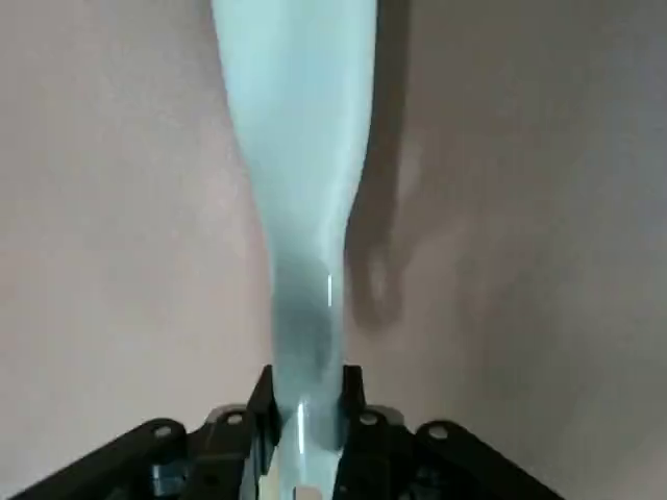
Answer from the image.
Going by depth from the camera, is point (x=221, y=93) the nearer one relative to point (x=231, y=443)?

No

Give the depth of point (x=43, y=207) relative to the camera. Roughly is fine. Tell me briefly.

Point (x=43, y=207) is at a depth of 0.19 m.

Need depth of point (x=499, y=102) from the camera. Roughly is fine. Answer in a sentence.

As far as I can tell, point (x=499, y=102) is 0.14 m from the camera.

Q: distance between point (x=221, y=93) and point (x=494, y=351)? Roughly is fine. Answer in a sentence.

In the real scene, point (x=221, y=93) and point (x=494, y=351) are separated by 0.18 m, point to point.

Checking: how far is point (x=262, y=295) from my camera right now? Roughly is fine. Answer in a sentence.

From the viewpoint of this photo, point (x=262, y=295) is 0.21 m away.

